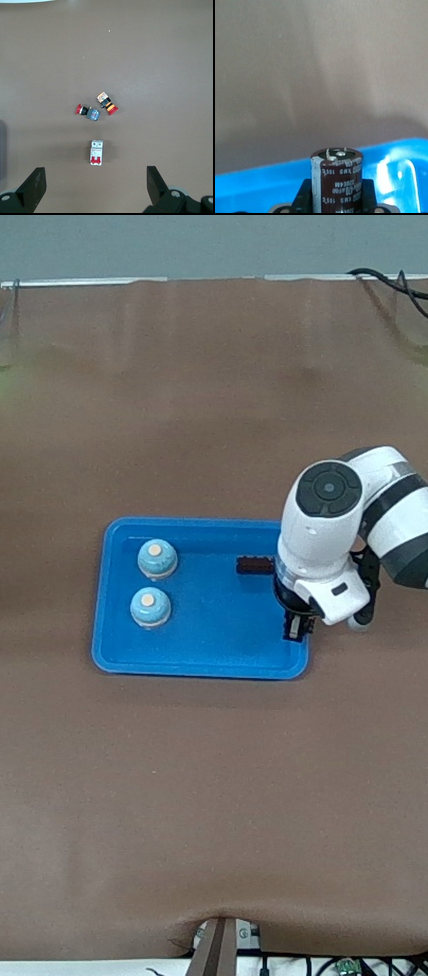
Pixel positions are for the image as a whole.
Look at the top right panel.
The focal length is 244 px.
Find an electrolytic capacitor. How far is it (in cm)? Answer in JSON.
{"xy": [337, 195], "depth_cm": 12.8}
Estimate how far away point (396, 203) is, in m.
0.200
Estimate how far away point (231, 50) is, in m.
0.172
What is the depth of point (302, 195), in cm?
13.8
